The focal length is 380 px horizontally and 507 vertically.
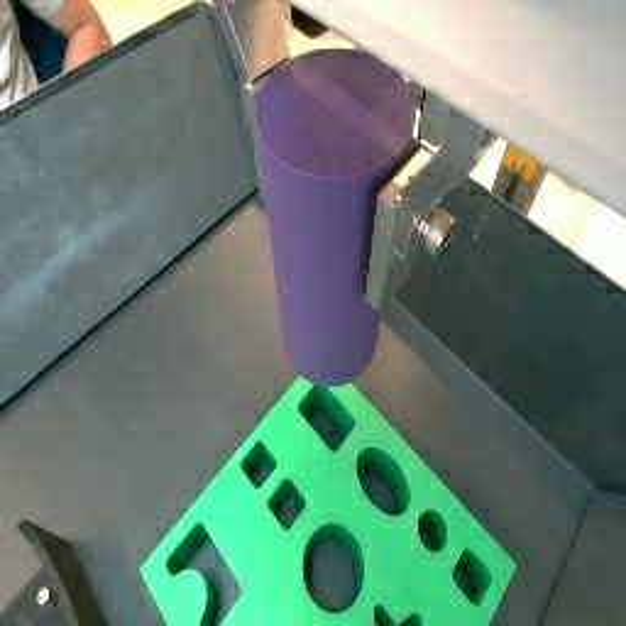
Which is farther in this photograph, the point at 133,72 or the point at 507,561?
the point at 133,72

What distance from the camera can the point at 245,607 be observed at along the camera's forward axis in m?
0.31

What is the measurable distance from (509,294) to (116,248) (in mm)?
465

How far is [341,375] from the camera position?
0.17 m

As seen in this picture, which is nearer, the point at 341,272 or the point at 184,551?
the point at 341,272

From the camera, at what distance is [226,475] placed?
13.98 inches

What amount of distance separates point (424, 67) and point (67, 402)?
1.606ft

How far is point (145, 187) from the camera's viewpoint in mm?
508

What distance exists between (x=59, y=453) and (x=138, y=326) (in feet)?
0.45

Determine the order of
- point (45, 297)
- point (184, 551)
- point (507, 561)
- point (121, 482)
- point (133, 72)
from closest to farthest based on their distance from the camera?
point (507, 561), point (184, 551), point (121, 482), point (45, 297), point (133, 72)

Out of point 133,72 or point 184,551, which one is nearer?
point 184,551

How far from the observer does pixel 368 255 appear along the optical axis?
5.07 inches

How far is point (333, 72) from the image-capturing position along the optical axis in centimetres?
12.7

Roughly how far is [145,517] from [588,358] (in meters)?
0.44

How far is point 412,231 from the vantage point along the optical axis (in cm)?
11.2

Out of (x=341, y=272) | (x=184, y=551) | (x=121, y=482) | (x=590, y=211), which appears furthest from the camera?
(x=590, y=211)

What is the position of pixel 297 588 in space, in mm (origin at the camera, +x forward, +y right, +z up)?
(313, -7, -171)

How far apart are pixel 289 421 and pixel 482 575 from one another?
0.20 metres

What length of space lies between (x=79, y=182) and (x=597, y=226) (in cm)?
70.7

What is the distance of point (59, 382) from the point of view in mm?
454

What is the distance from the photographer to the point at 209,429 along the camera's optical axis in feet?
1.40

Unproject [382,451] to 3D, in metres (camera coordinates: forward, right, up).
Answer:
(0.364, 0.073, -0.099)

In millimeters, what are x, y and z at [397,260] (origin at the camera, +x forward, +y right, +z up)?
(121, 29, 13)
